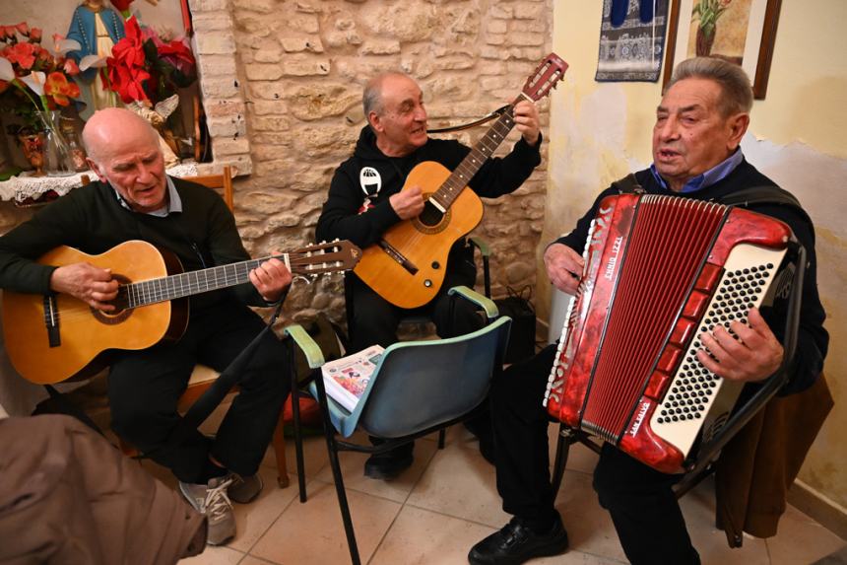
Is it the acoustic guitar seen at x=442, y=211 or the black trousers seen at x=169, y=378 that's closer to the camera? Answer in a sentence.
The black trousers sit closer.
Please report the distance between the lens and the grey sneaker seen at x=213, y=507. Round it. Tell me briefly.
About 1.8 metres.
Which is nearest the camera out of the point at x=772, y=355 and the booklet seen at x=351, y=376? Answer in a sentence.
The point at x=772, y=355 is the nearer one.
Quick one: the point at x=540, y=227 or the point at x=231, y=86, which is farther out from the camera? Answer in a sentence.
I think the point at x=540, y=227.
